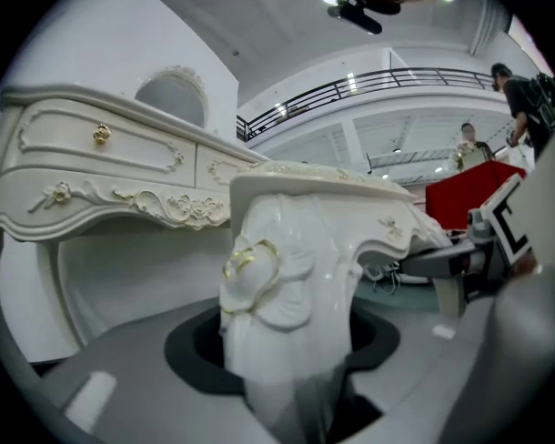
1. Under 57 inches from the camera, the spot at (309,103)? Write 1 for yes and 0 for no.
0
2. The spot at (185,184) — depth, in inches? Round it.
10
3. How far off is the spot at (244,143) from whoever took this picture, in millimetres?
3202
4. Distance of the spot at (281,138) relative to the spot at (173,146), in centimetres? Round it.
301
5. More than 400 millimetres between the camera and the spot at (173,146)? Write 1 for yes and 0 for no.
0
